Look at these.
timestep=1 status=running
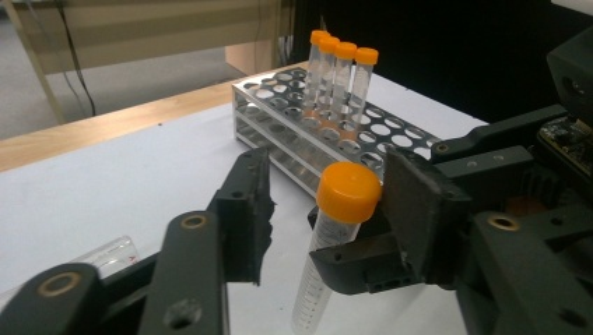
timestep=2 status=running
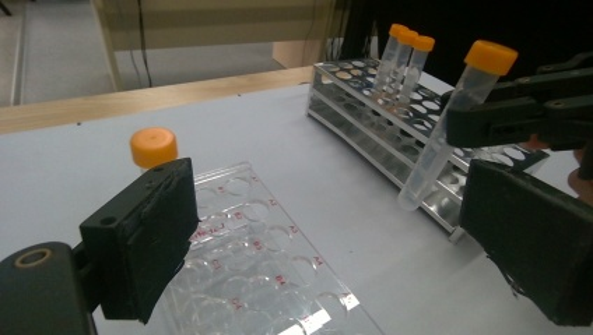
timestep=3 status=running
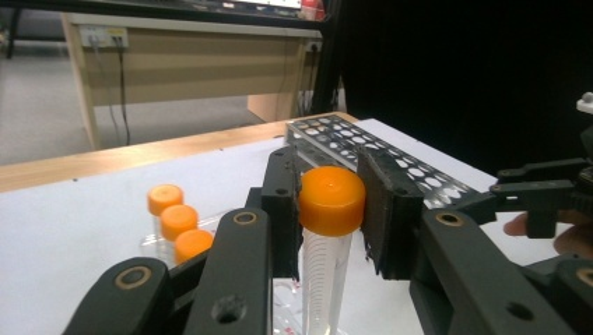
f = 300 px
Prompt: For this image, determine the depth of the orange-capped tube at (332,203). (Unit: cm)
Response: I'd estimate 9.4 centimetres.

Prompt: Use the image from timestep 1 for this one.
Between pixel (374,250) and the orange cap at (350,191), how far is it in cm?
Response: Roughly 2.3 centimetres.

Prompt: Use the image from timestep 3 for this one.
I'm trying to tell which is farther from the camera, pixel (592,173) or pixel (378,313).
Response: Farther: pixel (378,313)

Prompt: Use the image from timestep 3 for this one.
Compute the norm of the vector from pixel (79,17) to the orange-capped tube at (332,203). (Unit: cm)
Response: Straight line: 152.4 centimetres.

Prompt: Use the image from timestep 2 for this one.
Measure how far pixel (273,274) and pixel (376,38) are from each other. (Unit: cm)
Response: Looks like 157.7 centimetres.

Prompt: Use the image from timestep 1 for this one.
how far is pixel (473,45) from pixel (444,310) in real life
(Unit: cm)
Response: 97.2 centimetres or so.

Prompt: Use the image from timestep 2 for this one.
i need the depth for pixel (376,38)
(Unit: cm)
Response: Roughly 150.7 centimetres.

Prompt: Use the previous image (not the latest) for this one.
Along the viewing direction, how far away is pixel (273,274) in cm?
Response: Maybe 15.6 centimetres.

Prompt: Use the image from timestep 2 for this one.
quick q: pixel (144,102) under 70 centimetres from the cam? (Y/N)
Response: Y

